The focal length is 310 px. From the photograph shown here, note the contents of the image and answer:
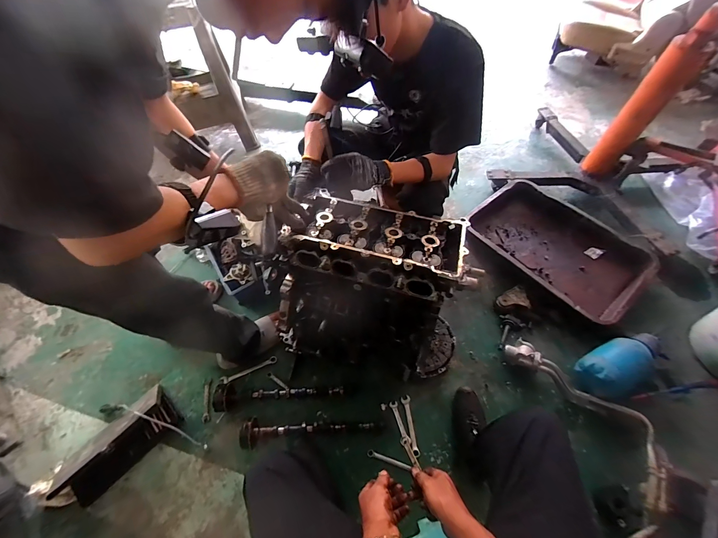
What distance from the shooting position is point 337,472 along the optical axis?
0.92m

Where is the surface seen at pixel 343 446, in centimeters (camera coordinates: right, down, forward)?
(-4.8, 54.3, 94.8)

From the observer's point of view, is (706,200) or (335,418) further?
(706,200)

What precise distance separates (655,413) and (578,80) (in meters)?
2.10

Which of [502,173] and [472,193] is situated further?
[472,193]

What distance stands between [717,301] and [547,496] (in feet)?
4.07

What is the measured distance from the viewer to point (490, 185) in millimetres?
1508

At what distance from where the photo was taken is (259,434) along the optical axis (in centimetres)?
94.8

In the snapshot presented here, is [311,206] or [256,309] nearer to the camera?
[311,206]

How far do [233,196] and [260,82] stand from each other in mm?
1703

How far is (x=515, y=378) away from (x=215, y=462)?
1008mm

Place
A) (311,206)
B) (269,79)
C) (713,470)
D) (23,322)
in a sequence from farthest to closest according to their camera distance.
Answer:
(269,79)
(23,322)
(713,470)
(311,206)

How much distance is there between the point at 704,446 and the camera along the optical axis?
868 millimetres

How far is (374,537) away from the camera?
0.45 m

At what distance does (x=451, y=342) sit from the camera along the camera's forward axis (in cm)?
109.4

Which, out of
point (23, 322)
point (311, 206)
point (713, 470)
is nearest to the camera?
point (311, 206)

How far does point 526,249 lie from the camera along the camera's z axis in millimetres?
1369

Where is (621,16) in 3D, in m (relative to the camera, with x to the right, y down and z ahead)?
(1.460, -1.407, 1.724)

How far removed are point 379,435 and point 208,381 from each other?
615mm

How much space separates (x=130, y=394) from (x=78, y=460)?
0.23 m

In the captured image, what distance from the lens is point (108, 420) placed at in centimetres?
100.4

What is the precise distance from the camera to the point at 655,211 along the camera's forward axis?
1.43 m

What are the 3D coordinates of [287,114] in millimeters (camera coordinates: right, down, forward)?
(-436, -948, 1901)
